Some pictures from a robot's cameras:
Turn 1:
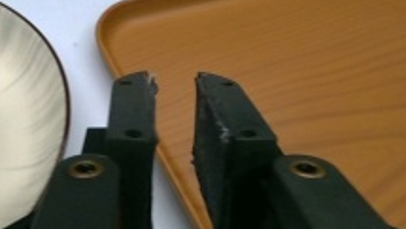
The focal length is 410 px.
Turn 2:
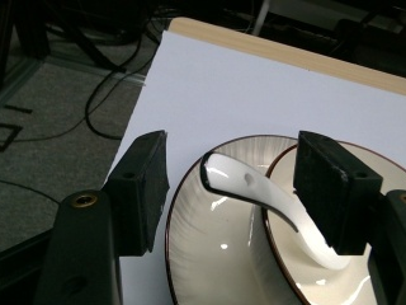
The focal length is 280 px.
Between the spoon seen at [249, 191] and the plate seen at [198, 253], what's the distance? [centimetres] Approximately 7.6 cm.
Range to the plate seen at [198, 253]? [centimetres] Approximately 16.6 cm.
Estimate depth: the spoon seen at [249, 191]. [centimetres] Approximately 11.0 cm.
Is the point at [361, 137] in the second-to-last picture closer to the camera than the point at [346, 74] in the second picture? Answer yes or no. Yes.
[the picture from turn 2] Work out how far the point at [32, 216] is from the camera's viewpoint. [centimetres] Approximately 81.0 cm.
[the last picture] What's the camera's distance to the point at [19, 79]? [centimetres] Approximately 113.6 cm.
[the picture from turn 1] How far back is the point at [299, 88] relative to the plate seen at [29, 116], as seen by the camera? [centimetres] Approximately 5.9 cm.
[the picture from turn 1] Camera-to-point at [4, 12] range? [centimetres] Approximately 19.0 cm.
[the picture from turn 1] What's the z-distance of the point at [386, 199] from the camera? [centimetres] Approximately 20.1 cm.
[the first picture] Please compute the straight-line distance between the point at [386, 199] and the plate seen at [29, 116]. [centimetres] Approximately 16.7 cm.
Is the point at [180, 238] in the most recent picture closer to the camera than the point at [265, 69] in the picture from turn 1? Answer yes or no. Yes.
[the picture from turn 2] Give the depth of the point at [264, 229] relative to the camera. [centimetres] Approximately 11.6 cm.
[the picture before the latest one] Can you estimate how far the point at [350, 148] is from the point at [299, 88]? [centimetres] Approximately 4.2 cm.
